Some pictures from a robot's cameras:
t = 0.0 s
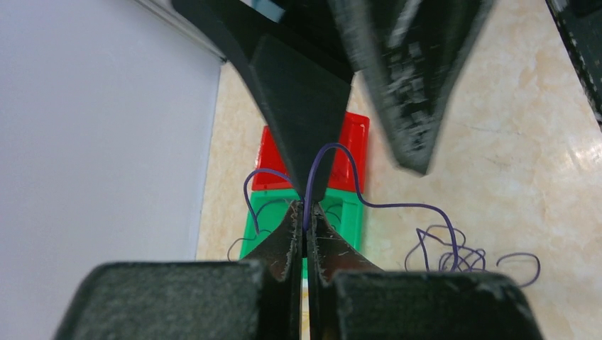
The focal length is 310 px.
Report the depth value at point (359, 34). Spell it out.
Eight centimetres.
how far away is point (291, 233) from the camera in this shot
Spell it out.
Ten centimetres.
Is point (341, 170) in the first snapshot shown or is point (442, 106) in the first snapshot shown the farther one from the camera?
Point (341, 170) in the first snapshot shown.
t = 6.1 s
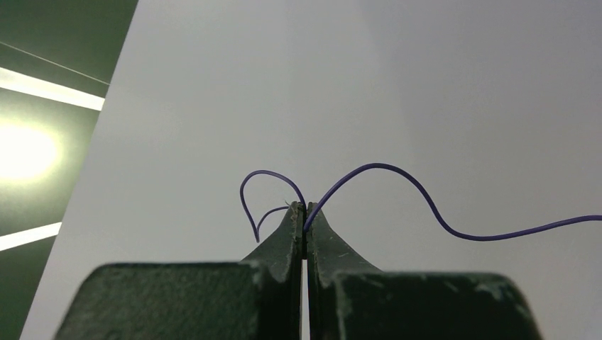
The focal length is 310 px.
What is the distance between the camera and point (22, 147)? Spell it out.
One hundred twenty-four centimetres.
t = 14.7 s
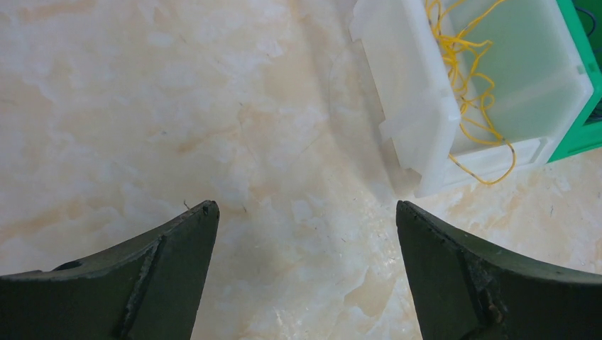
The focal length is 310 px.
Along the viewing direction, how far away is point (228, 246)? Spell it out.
Twenty-one centimetres.
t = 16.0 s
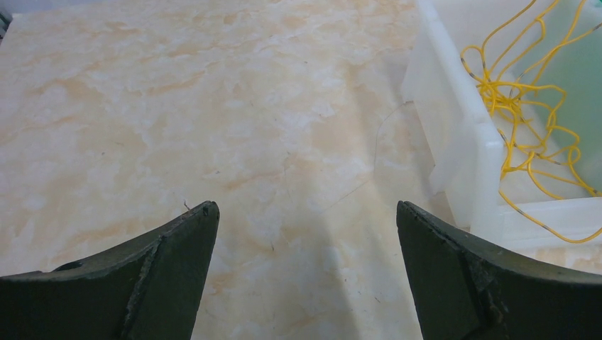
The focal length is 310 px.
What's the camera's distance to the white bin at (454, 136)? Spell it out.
Eighteen centimetres.
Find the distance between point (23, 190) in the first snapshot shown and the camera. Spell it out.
Fifty-one centimetres.
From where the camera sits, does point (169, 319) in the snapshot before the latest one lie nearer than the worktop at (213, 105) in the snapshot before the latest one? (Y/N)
Y.
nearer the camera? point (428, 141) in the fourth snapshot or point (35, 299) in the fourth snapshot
Point (35, 299) in the fourth snapshot.
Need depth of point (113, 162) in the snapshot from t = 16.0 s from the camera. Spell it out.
Twenty-five centimetres.
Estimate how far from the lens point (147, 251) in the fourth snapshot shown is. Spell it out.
Nine centimetres.
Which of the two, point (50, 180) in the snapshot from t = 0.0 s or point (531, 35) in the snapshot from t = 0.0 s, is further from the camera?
Point (50, 180) in the snapshot from t = 0.0 s.
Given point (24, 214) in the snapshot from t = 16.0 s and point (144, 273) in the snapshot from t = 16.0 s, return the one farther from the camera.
Point (24, 214) in the snapshot from t = 16.0 s.
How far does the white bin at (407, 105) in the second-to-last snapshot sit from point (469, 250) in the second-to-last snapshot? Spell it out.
Fourteen centimetres.
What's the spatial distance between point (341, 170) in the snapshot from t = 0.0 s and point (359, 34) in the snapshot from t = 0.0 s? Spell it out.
Forty-one centimetres.
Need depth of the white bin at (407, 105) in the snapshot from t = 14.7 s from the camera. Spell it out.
Twenty-one centimetres.
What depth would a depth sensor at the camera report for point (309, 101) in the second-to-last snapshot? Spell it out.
Twenty-four centimetres.
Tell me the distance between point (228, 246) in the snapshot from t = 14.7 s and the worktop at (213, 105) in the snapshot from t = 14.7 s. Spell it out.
Ten centimetres.
